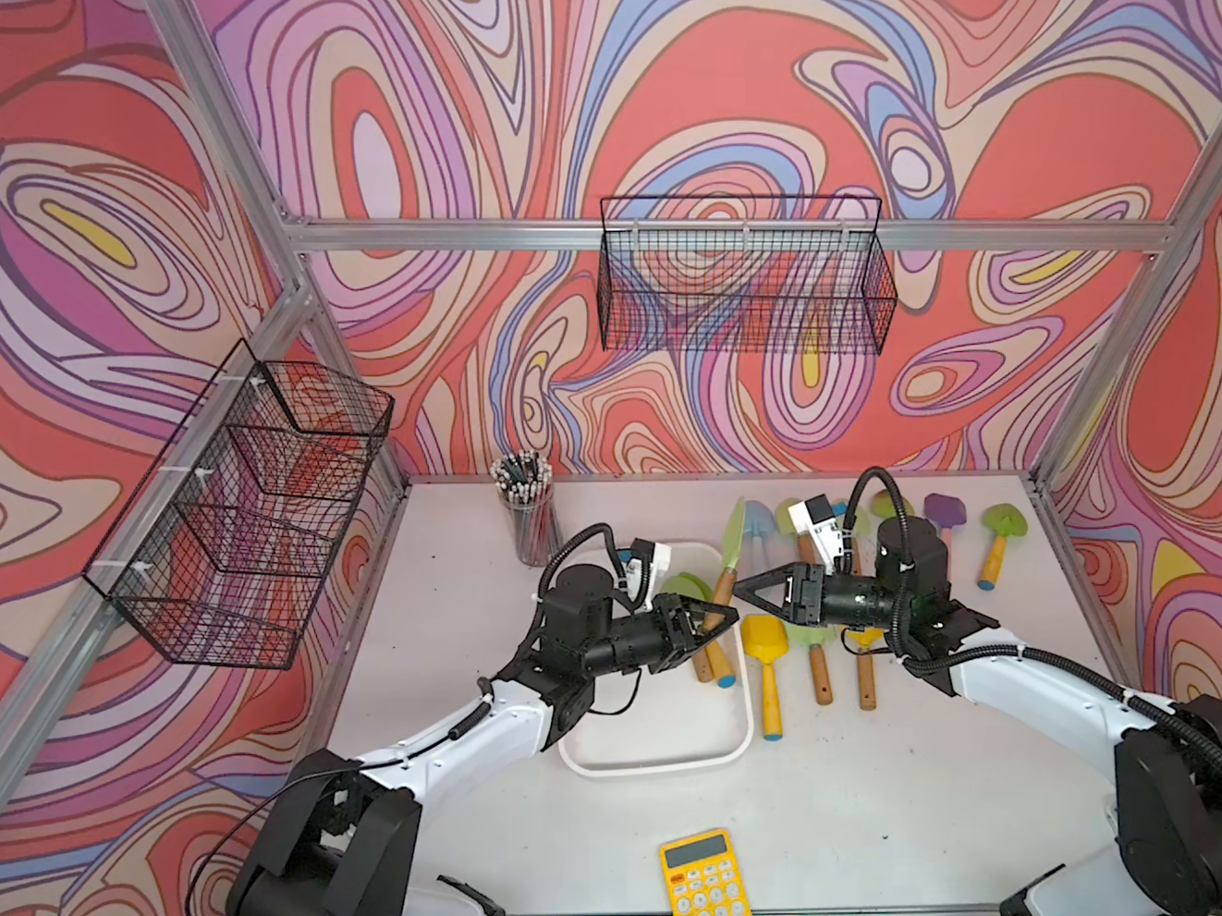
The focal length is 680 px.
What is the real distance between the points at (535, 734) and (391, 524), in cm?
76.7
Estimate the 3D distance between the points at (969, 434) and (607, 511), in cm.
66.8
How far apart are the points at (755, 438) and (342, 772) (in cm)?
89.7
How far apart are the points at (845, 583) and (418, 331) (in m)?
0.76
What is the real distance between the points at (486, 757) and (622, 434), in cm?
75.3
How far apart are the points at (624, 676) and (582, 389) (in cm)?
56.9
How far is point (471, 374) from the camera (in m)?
1.10
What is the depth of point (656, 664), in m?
0.75
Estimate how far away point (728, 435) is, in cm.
120.5
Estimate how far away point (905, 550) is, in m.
0.64
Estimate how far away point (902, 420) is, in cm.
118.3
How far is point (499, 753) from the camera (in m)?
0.57
